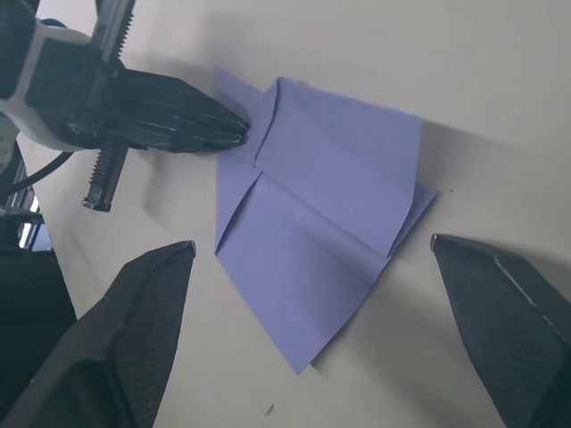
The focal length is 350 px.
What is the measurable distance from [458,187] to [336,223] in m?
0.04

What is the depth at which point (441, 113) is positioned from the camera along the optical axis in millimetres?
110

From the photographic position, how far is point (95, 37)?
0.17 metres

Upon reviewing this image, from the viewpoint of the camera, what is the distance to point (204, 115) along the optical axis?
16.3cm

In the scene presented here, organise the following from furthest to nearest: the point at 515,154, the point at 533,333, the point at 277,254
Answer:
the point at 277,254 → the point at 515,154 → the point at 533,333

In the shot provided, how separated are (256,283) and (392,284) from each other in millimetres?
60

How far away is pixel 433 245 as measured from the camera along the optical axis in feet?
0.31

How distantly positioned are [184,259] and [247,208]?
69 mm

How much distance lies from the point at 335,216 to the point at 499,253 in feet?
0.19

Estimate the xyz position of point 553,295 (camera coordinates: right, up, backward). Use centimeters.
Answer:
(5.0, -1.6, -6.4)

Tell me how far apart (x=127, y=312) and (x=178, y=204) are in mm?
147

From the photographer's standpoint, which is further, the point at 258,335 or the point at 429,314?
the point at 258,335

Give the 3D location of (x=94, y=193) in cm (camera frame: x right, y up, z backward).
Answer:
(-10.5, 1.0, -19.0)

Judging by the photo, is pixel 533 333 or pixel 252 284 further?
pixel 252 284

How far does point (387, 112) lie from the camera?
11.7cm

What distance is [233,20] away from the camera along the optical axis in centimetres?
20.1

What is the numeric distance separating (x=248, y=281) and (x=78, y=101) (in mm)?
120

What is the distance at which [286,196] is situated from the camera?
145mm

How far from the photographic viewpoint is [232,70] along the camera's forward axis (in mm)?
191

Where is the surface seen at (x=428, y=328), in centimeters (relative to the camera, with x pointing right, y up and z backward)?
(4.3, -3.5, -10.5)

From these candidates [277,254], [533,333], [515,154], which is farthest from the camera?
[277,254]

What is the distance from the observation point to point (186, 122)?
6.50 inches

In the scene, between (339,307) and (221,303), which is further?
(221,303)
